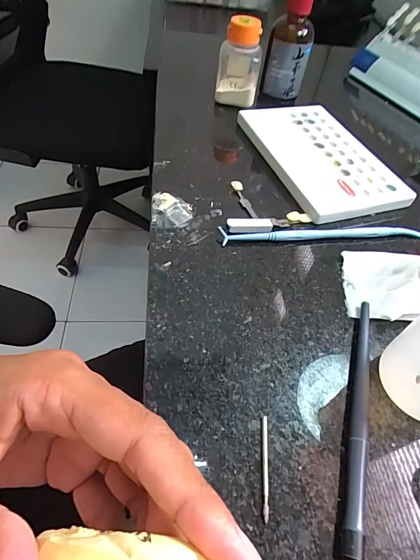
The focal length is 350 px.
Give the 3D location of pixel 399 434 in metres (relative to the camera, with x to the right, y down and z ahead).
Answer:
(0.094, 0.077, 0.173)

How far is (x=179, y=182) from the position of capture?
28.4cm

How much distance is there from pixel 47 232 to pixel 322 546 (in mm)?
1340

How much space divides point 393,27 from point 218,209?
0.387 m

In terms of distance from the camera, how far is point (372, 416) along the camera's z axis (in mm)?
176

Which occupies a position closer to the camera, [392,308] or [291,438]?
[291,438]

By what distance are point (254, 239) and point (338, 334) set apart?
0.085 m

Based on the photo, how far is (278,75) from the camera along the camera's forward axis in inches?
14.16

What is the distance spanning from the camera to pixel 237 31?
335 millimetres

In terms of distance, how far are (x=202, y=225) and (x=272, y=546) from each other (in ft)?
0.609

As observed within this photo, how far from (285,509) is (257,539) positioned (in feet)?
0.053

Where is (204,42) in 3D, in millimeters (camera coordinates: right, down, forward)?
(-9, -370, 544)

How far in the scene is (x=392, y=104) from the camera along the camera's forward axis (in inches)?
16.33

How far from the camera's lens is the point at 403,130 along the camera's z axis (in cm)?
44.2

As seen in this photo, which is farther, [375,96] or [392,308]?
[375,96]

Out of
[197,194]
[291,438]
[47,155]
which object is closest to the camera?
[291,438]

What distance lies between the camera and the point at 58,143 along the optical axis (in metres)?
0.927

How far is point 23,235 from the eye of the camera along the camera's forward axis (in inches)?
50.30

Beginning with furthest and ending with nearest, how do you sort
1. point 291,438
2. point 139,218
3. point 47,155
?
1. point 139,218
2. point 47,155
3. point 291,438

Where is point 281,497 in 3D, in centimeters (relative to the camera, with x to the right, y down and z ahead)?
(3.1, 9.4, 15.0)

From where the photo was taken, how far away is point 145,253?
1300mm

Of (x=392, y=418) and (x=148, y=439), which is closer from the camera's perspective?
(x=148, y=439)

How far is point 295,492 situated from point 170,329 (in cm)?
9.8
